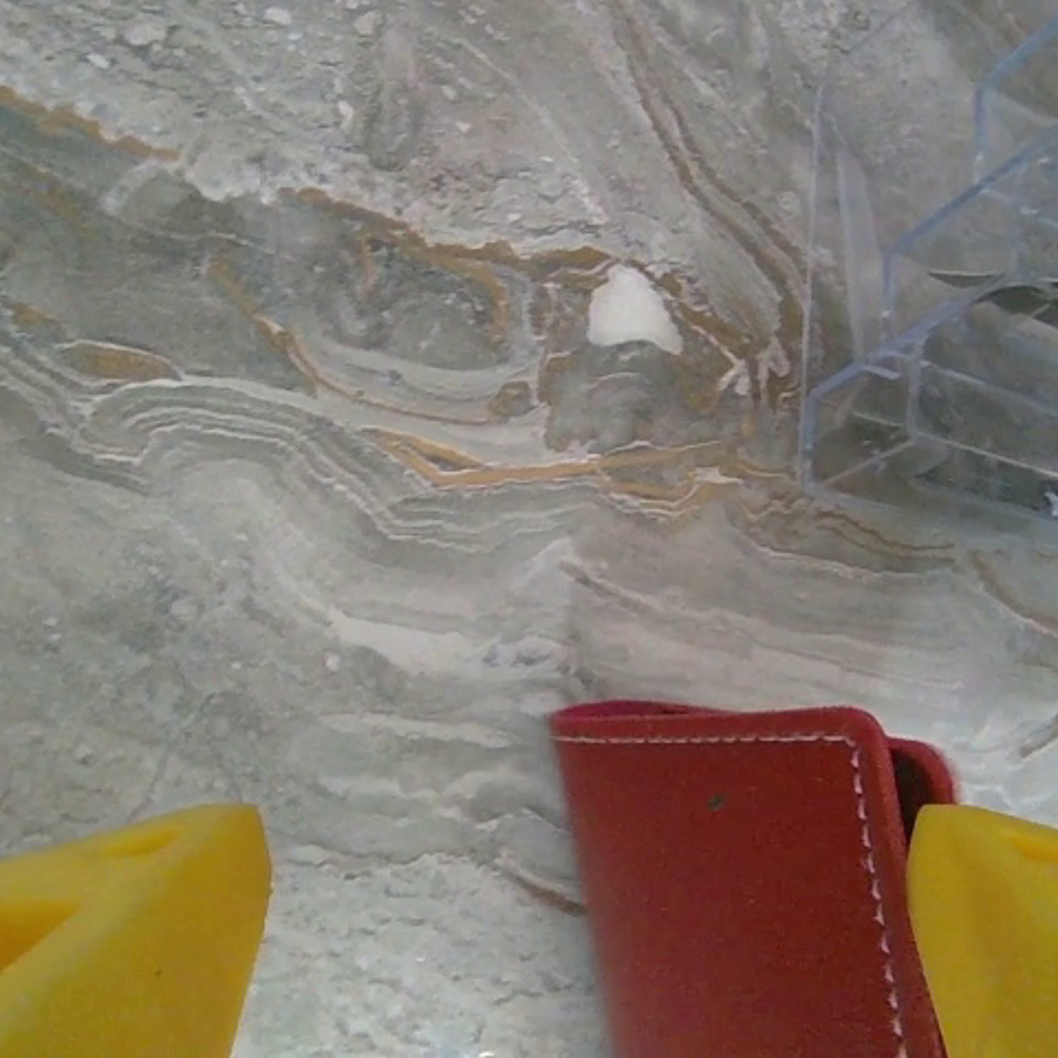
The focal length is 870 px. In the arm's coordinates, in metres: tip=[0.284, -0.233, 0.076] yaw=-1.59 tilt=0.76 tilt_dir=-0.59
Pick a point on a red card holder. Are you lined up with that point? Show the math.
Red card holder: pixel (737, 836)
Spot straight below the gripper: (422, 792)
Offset right in the picture ≈ 0.031 m
Offset up in the picture ≈ -0.002 m
Picture right, in the arm's axes = (cos(yaw), sin(yaw)) = (cos(-1.59), sin(-1.59)) = (-0.019, -1.000)
Picture up, in the arm's axes = (-sin(yaw), cos(yaw)) = (1.000, -0.019)
Move = offset right × picture right + offset up × picture up = 0.031 × (-0.019, -1.000) + (-0.002) × (1.000, -0.019) = (-0.003, -0.031) m
New position = tip + move = (0.284, -0.233) + (-0.003, -0.031) = (0.281, -0.264) m
Distance to move = √((-0.003)² + (-0.031)²) = 0.031 m
Lined up (within 0.02 m)? 0.031 ≥ 0.02, so no
